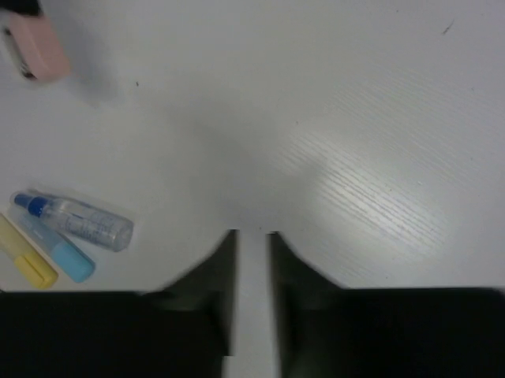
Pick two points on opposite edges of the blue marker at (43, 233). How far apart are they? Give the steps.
Physical span ≈ 10.7 cm
Edges: (18, 209), (89, 276)
Span in the image = sqrt((89 - 18)^2 + (276 - 209)^2) = 98 px
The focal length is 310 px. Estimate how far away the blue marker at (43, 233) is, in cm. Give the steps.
Distance from the camera = focal length * physical span / span in the image = 310 * 10.7 / 98 = 33.8 cm
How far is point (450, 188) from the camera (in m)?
0.276
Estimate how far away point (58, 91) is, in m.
0.333
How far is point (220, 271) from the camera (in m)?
0.094
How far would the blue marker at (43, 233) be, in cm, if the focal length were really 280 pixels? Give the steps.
Distance from the camera = focal length * physical span / span in the image = 280 * 10.7 / 98 = 30.6 cm
